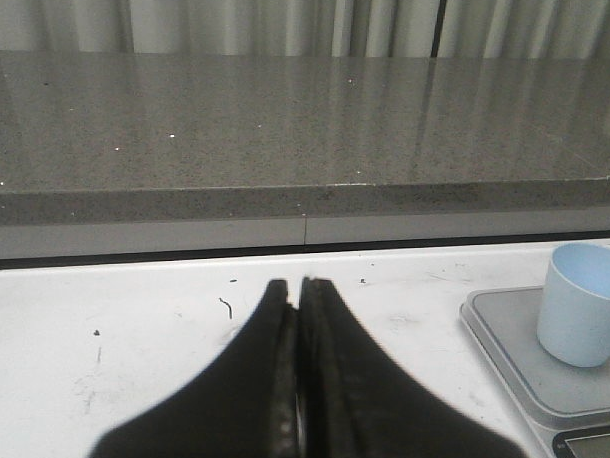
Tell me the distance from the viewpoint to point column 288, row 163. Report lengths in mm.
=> Close to 601 mm.
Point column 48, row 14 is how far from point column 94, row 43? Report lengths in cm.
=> The distance is about 10.6 cm.
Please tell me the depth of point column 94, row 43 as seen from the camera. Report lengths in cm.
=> That's 104.7 cm.
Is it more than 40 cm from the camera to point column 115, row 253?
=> yes
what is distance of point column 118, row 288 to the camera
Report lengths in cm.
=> Depth: 53.4 cm.
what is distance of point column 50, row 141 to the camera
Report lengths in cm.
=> Its depth is about 62.6 cm.
